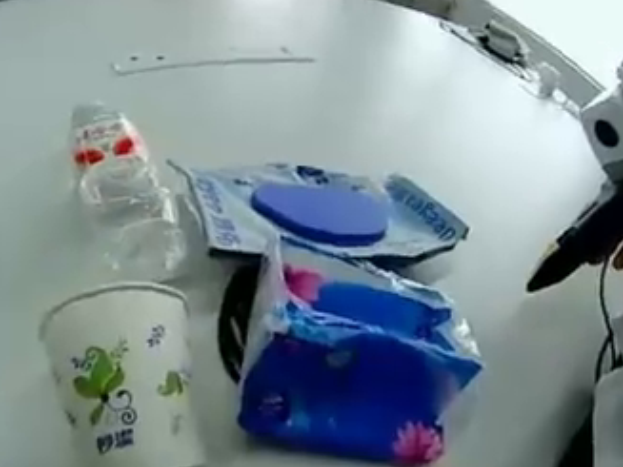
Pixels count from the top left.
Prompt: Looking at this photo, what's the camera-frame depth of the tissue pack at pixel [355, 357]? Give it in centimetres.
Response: 19.0 cm

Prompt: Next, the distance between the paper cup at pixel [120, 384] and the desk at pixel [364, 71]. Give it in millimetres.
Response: 597 mm

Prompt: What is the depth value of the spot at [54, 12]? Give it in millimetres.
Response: 561 mm

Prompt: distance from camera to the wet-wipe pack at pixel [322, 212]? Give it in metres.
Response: 0.286 m

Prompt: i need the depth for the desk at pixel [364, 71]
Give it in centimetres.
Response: 61.1 cm

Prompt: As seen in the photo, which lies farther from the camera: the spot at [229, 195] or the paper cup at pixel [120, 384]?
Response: The spot at [229, 195]

